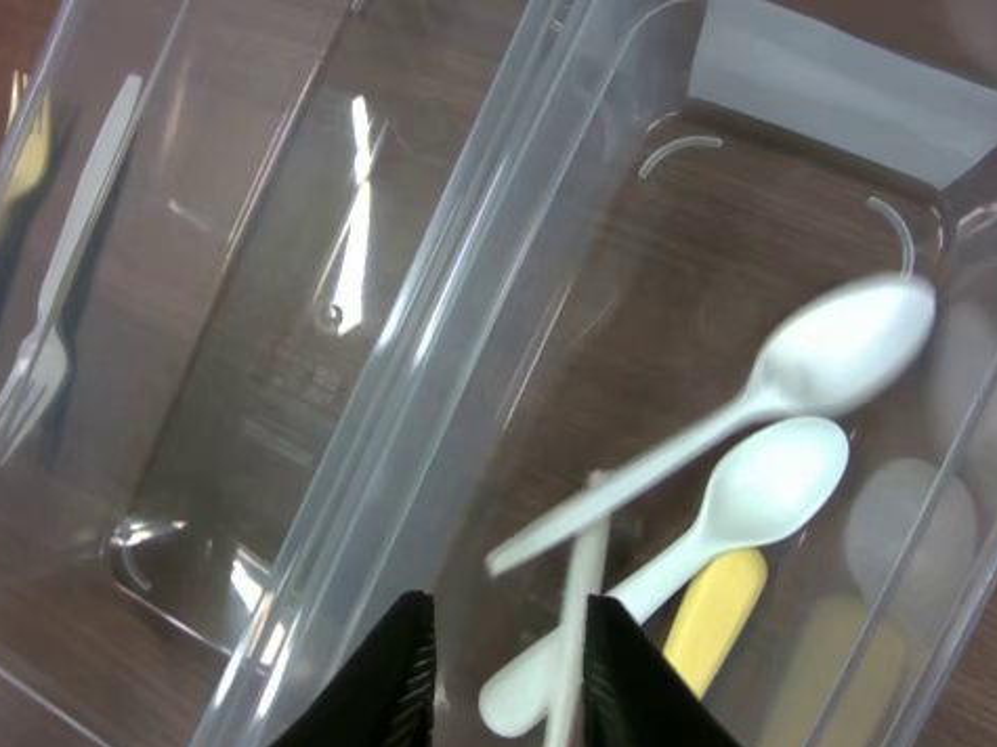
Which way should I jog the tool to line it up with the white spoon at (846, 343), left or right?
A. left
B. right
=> B.
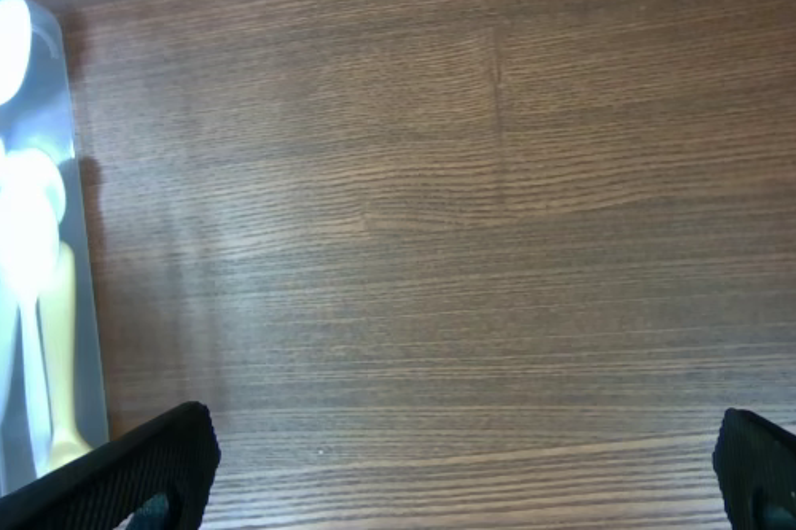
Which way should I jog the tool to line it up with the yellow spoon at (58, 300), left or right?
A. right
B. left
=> B.
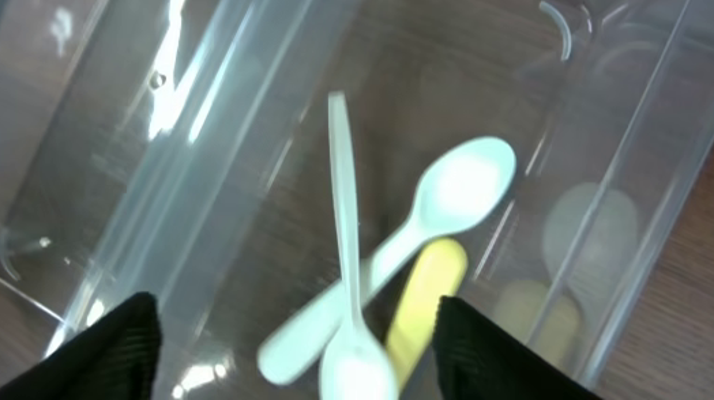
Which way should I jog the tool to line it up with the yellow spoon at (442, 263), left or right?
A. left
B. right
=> B.
